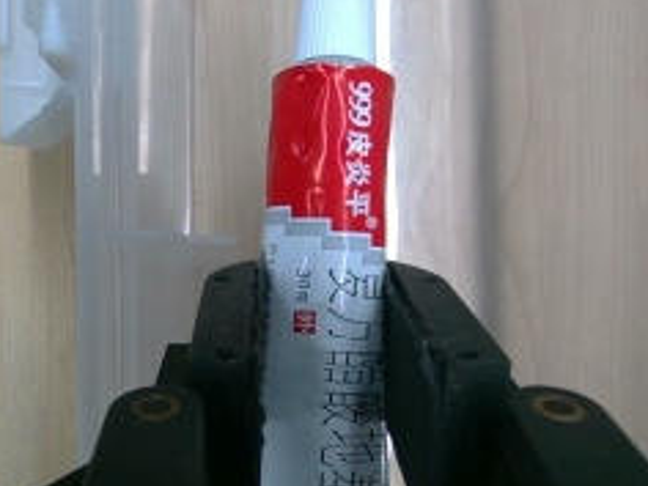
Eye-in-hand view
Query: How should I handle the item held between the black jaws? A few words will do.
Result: Grip gently, without squeezing hard.
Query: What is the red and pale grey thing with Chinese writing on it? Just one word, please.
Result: Tube
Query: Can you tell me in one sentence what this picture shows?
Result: A black two-jaw gripper holds a red and silver-white tube with a white cap over a light wood-grain surface, with a translucent plastic container to the left.
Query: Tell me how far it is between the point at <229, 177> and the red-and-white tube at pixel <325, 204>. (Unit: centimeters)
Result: 10.4
